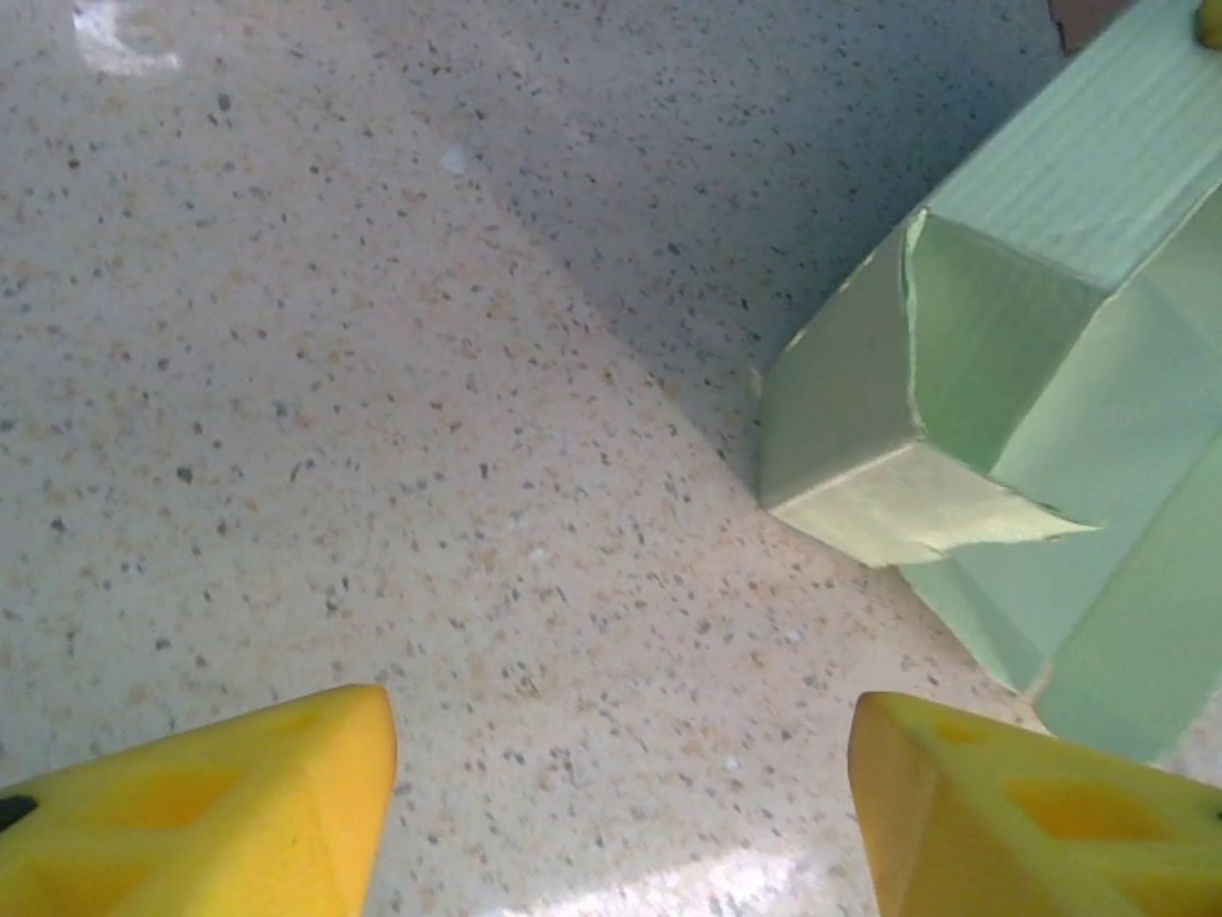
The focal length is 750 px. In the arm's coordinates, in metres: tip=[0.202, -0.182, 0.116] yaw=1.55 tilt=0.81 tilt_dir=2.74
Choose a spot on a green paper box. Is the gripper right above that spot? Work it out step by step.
Green paper box: at (995, 411)
Going straight down, the gripper lands at: (472, 695)
Error right in the image: about 0.093 m
Error up in the image: about 0.060 m
Image right, in the arm's axes = (cos(yaw), sin(yaw)) = (cos(1.55), sin(1.55)) = (0.021, 1.000)
Image up, in the arm's axes = (-sin(yaw), cos(yaw)) = (-1.000, 0.021)
Move = error right * image right + error up * image up = 0.093 * (0.021, 1.000) + 0.060 * (-1.000, 0.021) = (-0.058, 0.094) m
Target = tip + move = (0.202, -0.182) + (-0.058, 0.094) = (0.144, -0.088) m
Length of the move = sqrt((-0.058)^2 + 0.094^2) = 0.110 m
Lined up (within 0.02 m)? 0.110 >= 0.02, so no
